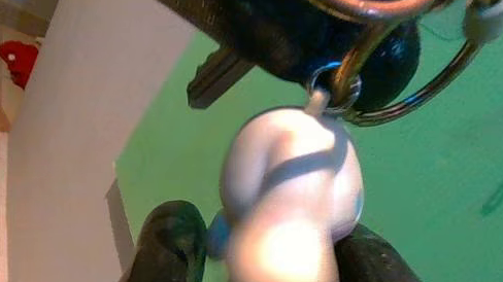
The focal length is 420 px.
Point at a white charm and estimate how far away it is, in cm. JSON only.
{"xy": [286, 223], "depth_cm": 6.8}
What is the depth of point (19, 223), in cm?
85.3
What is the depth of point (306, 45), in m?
0.066
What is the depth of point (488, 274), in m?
0.180
